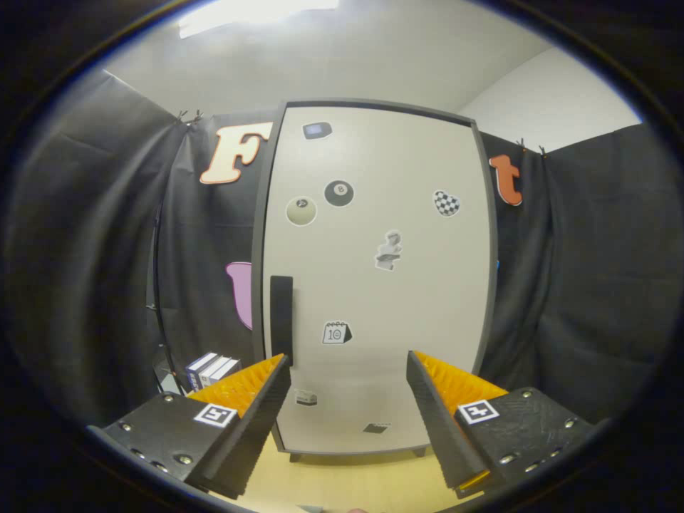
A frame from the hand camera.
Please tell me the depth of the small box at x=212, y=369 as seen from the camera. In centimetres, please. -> 49.7 cm
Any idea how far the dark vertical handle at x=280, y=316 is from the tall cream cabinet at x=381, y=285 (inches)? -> 5.4 in
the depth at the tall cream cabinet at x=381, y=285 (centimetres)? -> 29.4 cm
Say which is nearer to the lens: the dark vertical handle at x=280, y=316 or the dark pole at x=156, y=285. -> the dark vertical handle
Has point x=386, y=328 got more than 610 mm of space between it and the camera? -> nope
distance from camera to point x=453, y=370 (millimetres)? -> 106 mm
